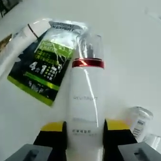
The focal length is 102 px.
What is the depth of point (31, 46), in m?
0.176
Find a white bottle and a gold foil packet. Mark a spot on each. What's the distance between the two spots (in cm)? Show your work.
White bottle: at (85, 119), depth: about 9.2 cm
Gold foil packet: at (4, 43), depth: about 19.5 cm
Offset across the image: about 24.9 cm
Depth offset = 19.5 - 9.2 = 10.3 cm
Distance = sqrt(offset across the image^2 + depth offset^2) = sqrt(24.9^2 + 10.3^2) = 26.9 cm
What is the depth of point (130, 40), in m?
0.163
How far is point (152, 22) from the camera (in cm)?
17.9
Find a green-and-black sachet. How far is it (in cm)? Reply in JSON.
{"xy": [46, 69], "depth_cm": 15.7}
